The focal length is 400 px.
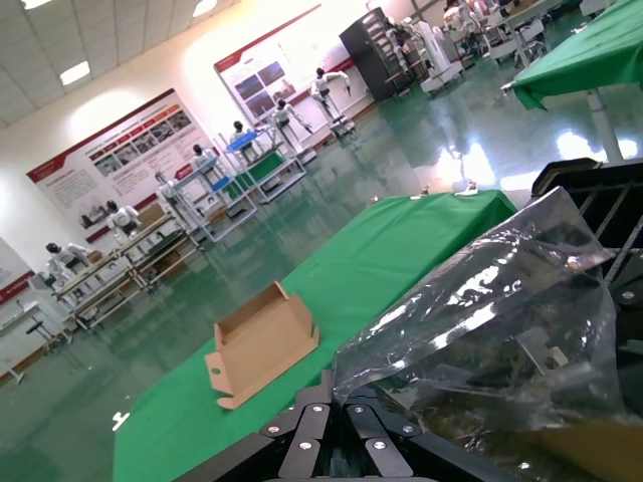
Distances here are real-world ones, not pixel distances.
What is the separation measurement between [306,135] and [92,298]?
18.061 ft

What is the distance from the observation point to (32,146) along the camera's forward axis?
7.350 metres

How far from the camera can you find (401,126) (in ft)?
21.724

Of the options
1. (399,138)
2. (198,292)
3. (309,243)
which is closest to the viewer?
(309,243)

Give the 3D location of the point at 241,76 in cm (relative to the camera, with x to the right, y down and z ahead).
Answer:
(-173.1, -364.5, 880.3)

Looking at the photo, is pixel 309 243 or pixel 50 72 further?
pixel 50 72

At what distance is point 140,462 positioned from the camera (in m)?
0.925

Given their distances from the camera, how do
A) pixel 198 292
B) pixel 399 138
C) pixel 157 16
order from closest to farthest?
pixel 198 292 → pixel 399 138 → pixel 157 16

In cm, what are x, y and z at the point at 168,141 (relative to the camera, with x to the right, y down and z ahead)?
(-318.2, -207.7, 830.0)

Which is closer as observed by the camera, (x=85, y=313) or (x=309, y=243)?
(x=309, y=243)

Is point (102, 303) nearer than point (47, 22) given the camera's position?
No

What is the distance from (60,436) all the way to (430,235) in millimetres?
4021

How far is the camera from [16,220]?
7.301m

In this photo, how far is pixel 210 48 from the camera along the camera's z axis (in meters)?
8.535

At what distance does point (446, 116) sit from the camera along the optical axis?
5.559 meters

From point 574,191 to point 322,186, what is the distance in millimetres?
5700

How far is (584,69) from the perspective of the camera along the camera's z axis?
4.982 feet

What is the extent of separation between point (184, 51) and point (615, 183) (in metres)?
9.328

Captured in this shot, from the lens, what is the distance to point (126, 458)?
3.193 feet

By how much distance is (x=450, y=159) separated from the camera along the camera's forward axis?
13.366ft

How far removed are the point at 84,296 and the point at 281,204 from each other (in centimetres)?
392.9

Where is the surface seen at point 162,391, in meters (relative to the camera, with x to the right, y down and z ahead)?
(-0.475, 0.461, 1.188)

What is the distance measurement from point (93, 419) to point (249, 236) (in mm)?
3281
